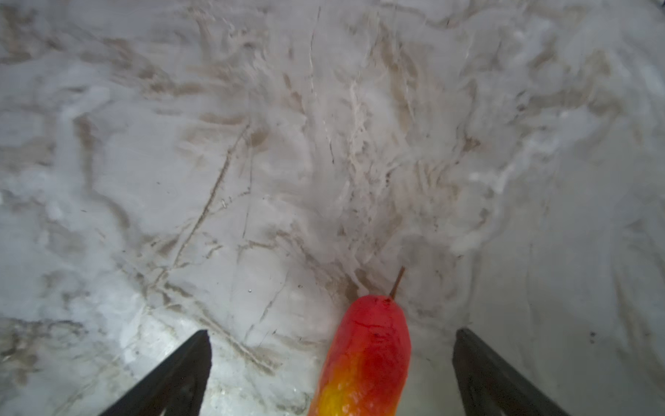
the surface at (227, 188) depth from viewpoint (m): 0.151
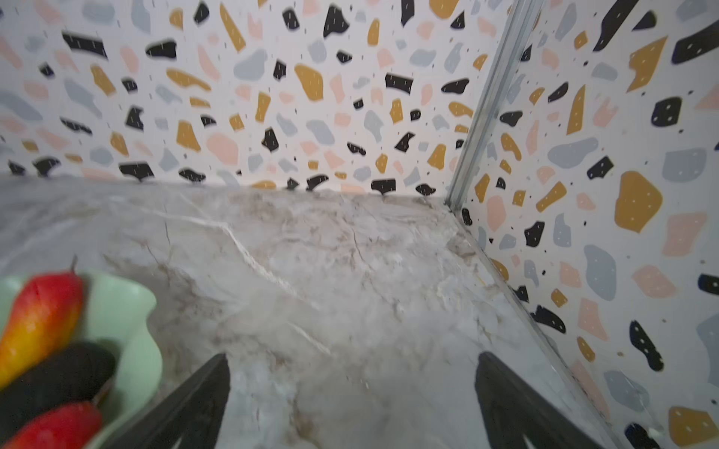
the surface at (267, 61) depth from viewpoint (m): 0.424
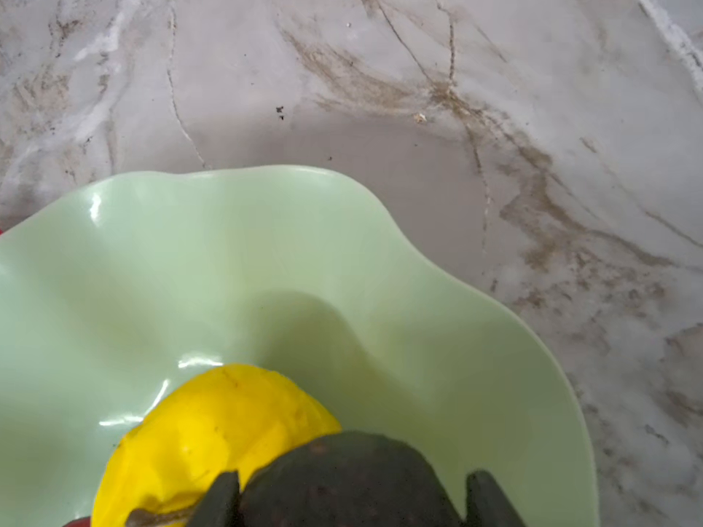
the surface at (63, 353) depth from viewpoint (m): 0.175
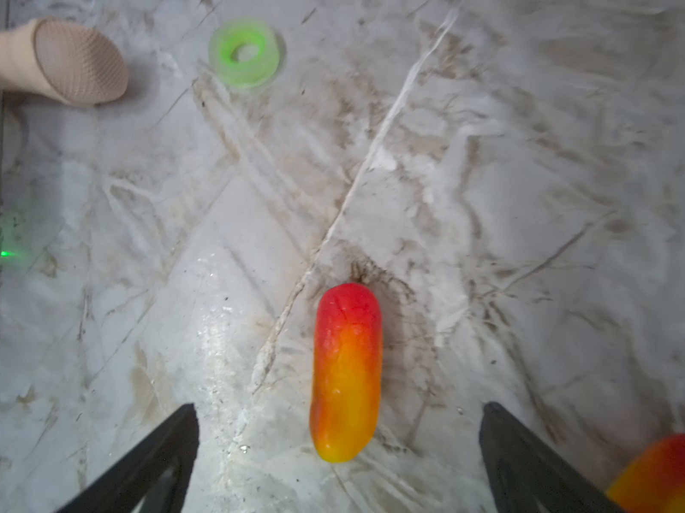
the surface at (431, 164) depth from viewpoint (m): 0.198
